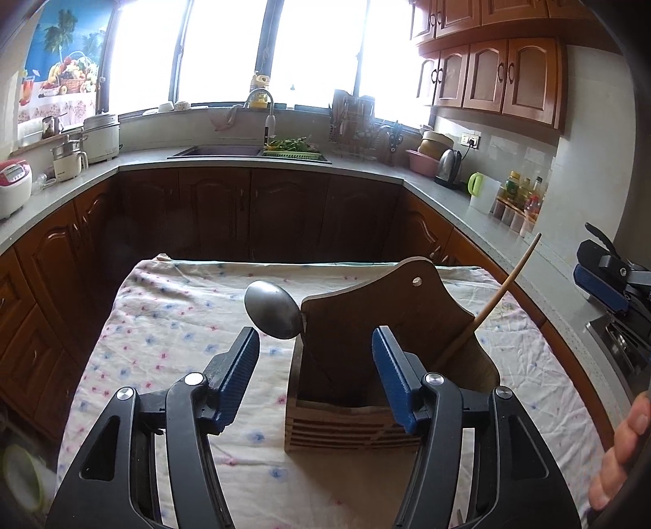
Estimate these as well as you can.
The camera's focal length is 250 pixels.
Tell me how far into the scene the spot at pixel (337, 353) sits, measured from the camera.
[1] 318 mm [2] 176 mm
[2] 176 mm
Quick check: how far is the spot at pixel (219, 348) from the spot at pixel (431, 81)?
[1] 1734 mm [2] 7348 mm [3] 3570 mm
[1] 1734 mm
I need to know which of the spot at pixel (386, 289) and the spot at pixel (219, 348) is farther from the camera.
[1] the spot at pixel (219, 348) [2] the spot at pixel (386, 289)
[1] the spot at pixel (219, 348)
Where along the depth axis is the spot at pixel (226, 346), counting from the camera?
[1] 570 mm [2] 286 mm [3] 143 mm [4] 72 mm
[2] 286 mm
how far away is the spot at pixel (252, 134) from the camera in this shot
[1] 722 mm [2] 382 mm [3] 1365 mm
[3] 1365 mm
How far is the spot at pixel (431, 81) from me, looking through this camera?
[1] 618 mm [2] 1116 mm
[2] 1116 mm
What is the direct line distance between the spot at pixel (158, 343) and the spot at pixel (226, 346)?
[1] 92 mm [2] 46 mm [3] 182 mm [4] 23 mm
[1] 92 mm
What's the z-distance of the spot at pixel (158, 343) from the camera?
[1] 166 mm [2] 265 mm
[2] 265 mm
